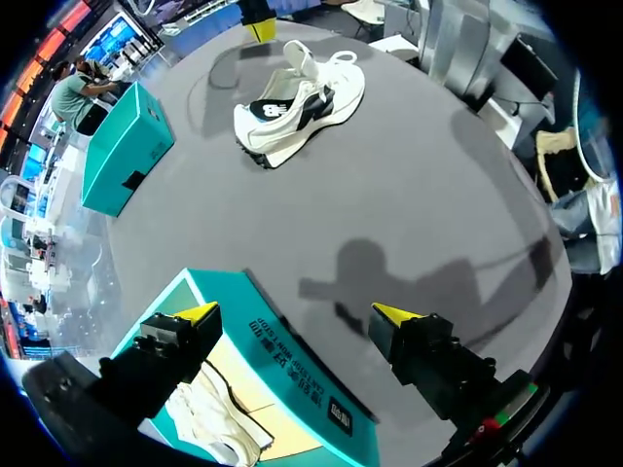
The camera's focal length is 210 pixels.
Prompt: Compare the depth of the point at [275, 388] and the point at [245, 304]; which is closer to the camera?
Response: point at [275, 388]

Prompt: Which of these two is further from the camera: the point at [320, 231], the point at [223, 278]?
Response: point at [320, 231]

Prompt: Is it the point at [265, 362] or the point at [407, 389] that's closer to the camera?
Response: point at [265, 362]

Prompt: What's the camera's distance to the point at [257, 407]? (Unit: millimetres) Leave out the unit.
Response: 266

